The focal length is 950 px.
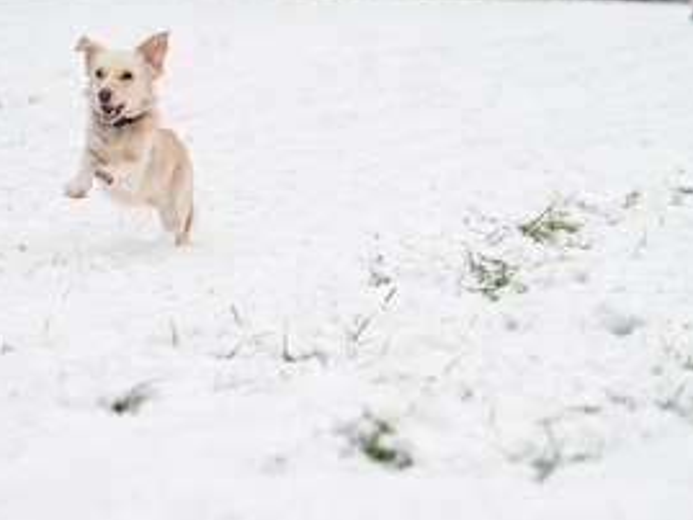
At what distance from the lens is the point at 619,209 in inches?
263

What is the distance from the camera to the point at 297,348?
12.9 feet

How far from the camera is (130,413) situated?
10.8 ft

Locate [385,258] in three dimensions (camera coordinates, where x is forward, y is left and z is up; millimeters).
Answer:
(5406, -223, 8)

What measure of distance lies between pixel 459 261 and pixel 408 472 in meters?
2.64

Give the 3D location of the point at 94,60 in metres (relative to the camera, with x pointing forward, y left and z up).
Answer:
(5.51, 1.46, 1.16)

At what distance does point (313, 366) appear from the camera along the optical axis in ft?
12.2

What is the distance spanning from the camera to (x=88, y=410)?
3.28 m

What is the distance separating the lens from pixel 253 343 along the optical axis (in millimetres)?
3977

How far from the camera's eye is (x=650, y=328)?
412 cm

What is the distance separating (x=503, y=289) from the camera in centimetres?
484

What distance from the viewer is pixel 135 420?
320 cm

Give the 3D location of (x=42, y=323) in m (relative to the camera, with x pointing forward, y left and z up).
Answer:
(4.20, 1.32, -0.27)
